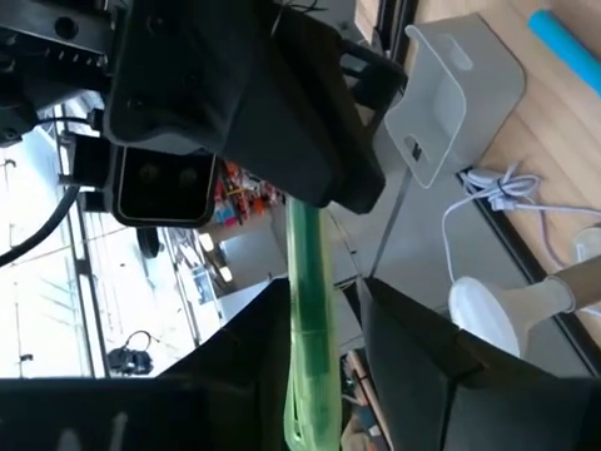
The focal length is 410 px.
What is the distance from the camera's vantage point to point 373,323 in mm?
94

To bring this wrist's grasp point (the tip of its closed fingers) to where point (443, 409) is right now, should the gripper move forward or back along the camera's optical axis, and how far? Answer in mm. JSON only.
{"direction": "back", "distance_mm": 47}

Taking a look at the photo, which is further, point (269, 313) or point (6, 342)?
point (6, 342)

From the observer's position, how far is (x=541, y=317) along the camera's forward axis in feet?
1.228

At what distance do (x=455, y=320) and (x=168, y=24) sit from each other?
386 millimetres

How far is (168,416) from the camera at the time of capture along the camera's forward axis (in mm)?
35

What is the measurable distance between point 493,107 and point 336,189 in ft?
1.397

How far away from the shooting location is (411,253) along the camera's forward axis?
334.4 centimetres

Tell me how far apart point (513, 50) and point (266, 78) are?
446 millimetres

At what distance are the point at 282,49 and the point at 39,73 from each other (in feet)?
0.271

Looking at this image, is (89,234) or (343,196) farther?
(89,234)

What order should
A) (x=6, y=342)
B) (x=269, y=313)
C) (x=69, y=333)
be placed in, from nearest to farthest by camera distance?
1. (x=269, y=313)
2. (x=6, y=342)
3. (x=69, y=333)

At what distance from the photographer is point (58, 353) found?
9.627 ft

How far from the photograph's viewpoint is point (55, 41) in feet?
0.423

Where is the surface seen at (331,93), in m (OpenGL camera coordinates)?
(0.008, 0.035, -0.107)

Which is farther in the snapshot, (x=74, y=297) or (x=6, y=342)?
(x=74, y=297)

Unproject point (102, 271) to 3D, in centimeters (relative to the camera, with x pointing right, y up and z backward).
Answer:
(-175.9, -40.6, -354.1)

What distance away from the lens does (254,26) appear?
103 millimetres

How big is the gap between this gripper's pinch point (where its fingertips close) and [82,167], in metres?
0.125

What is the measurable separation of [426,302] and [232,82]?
3.510 m

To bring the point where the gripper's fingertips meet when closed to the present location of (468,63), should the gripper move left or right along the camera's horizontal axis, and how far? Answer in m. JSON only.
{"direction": "right", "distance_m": 0.172}

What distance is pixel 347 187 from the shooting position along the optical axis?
104 mm

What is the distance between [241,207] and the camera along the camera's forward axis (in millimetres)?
3589

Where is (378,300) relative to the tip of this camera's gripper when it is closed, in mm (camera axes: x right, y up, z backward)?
(10, 3, 18)

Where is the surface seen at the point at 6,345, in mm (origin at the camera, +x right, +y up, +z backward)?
(-1994, -813, -2678)

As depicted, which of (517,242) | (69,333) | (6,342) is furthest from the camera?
(69,333)

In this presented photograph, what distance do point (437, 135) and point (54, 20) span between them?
58.6 cm
